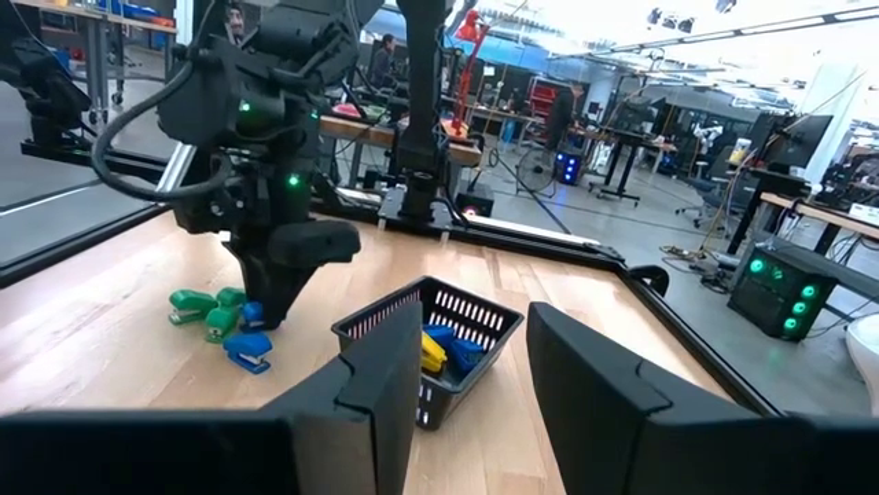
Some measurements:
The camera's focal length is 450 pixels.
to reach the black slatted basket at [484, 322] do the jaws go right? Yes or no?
yes

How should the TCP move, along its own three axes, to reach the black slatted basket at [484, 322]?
right 35 mm / down 167 mm / forward 288 mm

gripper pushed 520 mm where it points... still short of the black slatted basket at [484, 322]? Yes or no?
no

